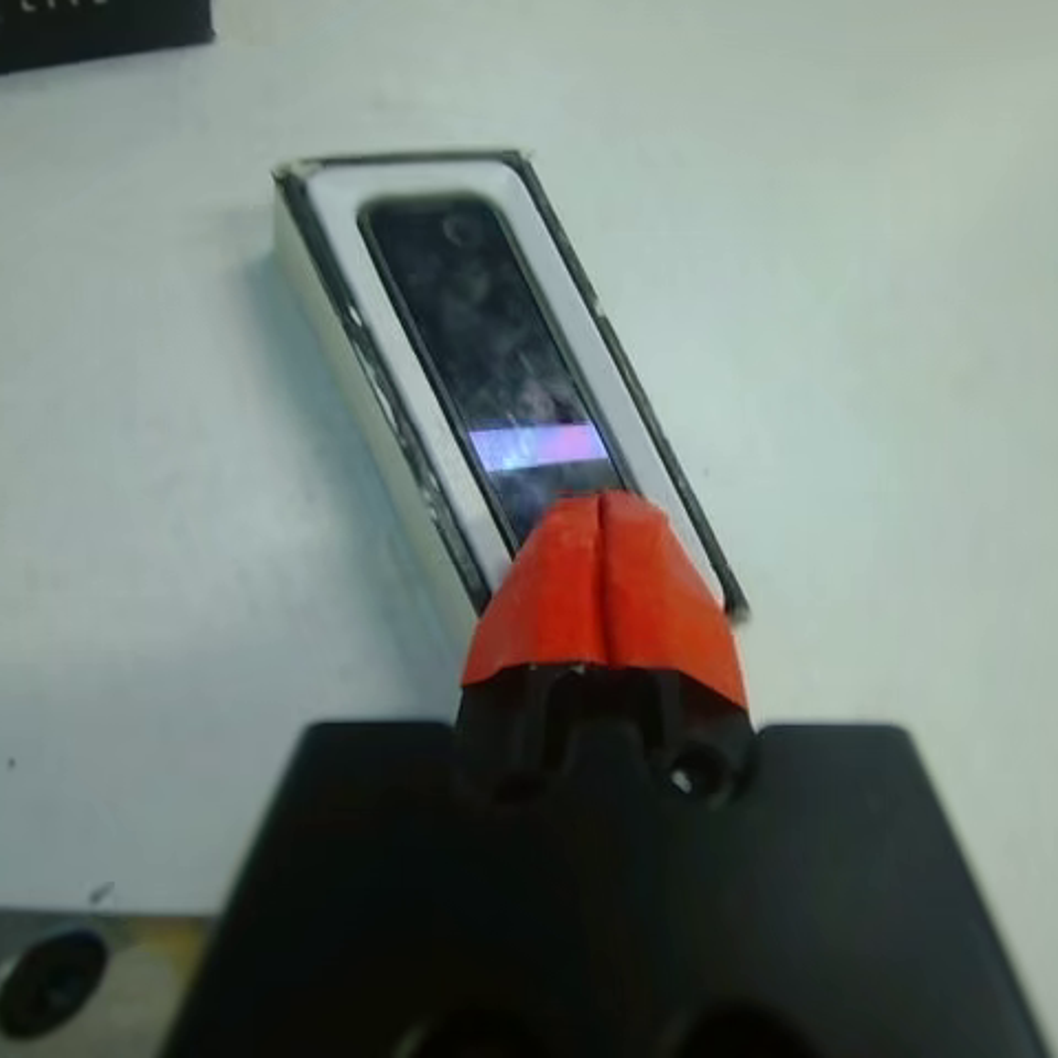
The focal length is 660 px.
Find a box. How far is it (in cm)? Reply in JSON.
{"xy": [497, 397], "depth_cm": 11.5}
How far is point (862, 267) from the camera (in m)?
0.203
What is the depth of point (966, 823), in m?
0.157
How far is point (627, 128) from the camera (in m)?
0.178
